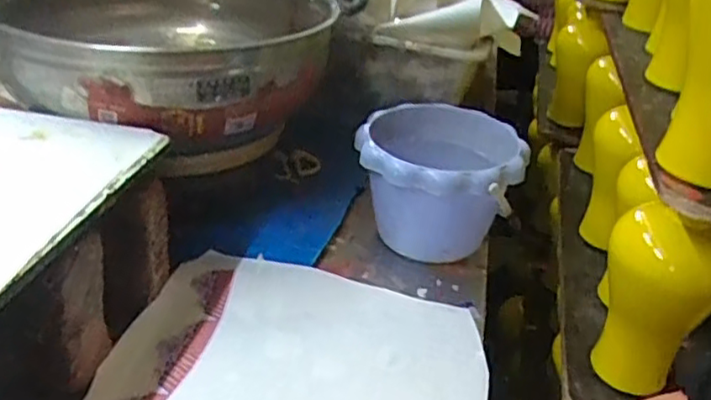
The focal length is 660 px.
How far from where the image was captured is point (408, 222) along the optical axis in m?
0.61

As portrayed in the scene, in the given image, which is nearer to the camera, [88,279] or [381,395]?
[88,279]

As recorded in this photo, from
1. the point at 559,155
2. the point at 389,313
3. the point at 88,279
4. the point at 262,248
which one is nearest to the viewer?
the point at 88,279

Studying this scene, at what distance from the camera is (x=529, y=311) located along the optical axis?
4.068 ft

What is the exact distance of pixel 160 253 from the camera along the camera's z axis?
53.1 centimetres

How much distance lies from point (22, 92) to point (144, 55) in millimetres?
142

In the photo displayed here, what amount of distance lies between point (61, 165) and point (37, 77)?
0.10 m

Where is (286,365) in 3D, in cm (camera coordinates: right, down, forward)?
(-5.3, 12.6, 50.6)

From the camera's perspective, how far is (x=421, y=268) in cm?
63.8

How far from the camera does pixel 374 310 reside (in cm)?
57.3

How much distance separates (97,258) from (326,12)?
0.35m

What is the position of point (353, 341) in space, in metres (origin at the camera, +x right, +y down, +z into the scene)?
(-0.002, 0.114, 0.535)

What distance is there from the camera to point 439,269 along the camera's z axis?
2.083 ft

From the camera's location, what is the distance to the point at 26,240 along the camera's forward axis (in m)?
0.40

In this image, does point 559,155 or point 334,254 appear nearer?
point 334,254

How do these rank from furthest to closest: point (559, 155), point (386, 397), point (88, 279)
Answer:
point (559, 155), point (386, 397), point (88, 279)

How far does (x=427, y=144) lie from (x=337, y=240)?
0.460 ft

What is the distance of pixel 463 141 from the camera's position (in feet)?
2.23

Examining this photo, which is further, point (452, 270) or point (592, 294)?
point (592, 294)

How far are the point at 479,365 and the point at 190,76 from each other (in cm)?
32.2

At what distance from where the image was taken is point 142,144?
0.50 meters

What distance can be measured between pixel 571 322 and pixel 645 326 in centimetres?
13.1

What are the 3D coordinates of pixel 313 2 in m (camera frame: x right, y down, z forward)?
(-0.043, -0.200, 0.673)
